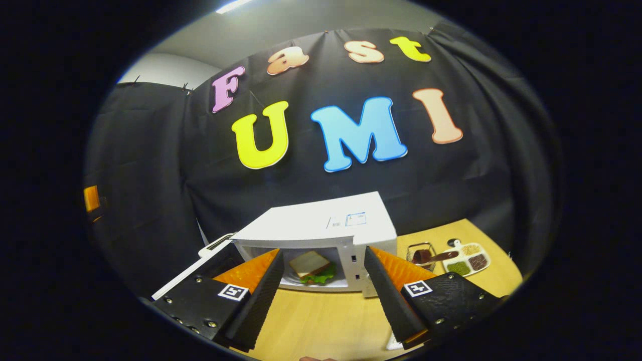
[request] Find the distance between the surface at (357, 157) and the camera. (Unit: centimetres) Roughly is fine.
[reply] About 60 centimetres.
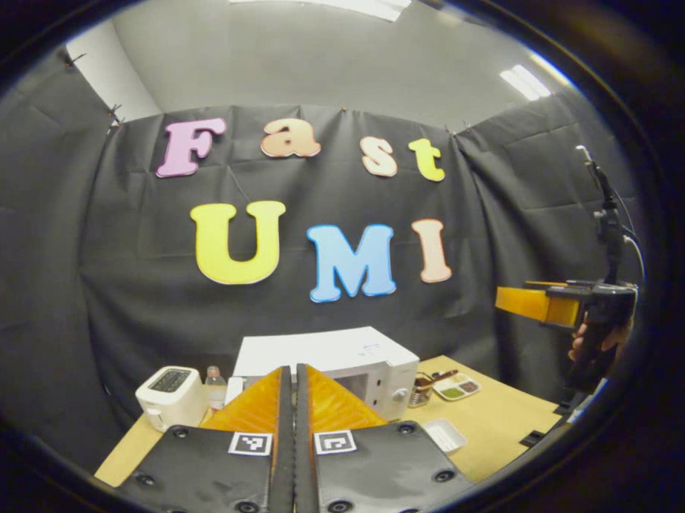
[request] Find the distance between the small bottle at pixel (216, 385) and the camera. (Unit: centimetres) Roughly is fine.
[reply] About 47 centimetres.
